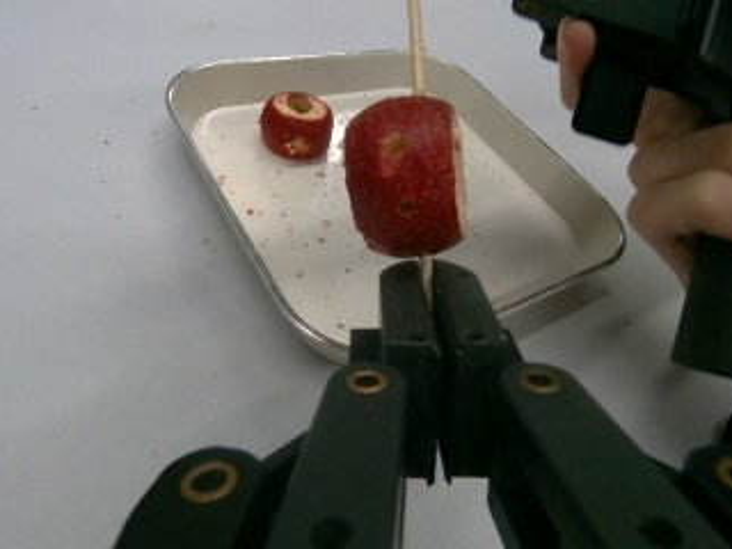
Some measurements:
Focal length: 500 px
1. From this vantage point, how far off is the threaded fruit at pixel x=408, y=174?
8 centimetres
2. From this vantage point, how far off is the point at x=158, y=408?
13 centimetres
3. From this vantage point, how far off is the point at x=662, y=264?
22 centimetres
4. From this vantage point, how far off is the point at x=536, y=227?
21 centimetres
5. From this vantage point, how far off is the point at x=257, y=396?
14 centimetres
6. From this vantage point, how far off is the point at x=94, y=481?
12 centimetres
